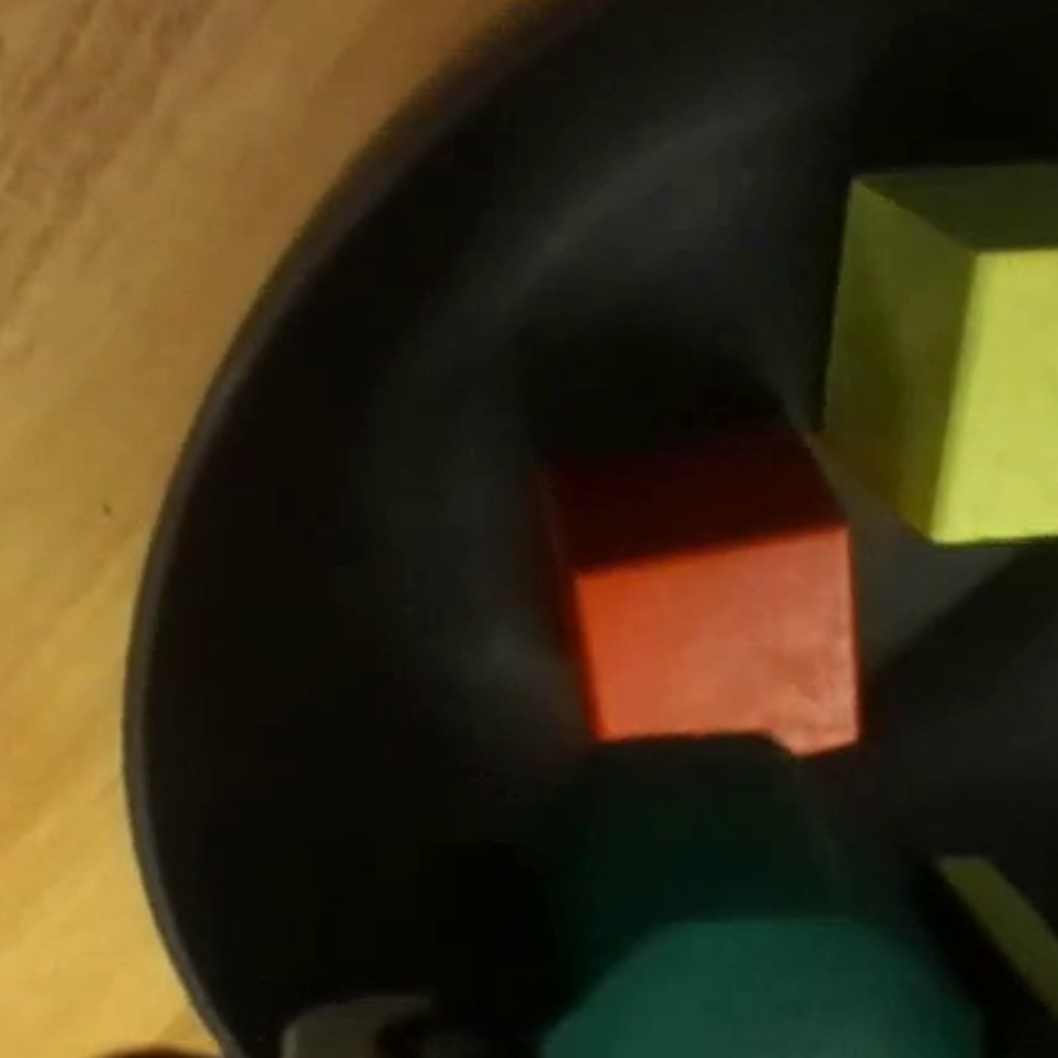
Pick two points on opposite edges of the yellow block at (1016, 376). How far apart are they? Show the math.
True size ~ 4.3 cm
Edge pixels: (994, 546), (1044, 163)
Size in the image = sqrt((1044 - 994)**2 + (546 - 163)**2) = 386 px
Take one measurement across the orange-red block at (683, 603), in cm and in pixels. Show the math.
True size ~ 3.3 cm
Edge pixels: (567, 618), (851, 582)
Size in the image = sqrt((851 - 567)**2 + (618 - 582)**2) = 286 px
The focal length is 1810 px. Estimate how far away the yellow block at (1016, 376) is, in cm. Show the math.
Depth = focal length * true size / size in the image = 1810 * 4.3 / 386 = 20.2 cm
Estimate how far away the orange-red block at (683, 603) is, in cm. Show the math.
Depth = focal length * true size / size in the image = 1810 * 3.3 / 286 = 20.9 cm
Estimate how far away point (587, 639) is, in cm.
21.0
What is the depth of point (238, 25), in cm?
19.8
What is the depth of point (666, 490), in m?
0.22
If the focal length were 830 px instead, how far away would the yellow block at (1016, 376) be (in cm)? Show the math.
Depth = focal length * true size / size in the image = 830 * 4.3 / 386 = 9.2 cm
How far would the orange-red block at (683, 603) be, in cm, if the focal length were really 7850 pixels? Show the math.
Depth = focal length * true size / size in the image = 7850 * 3.3 / 286 = 90.6 cm
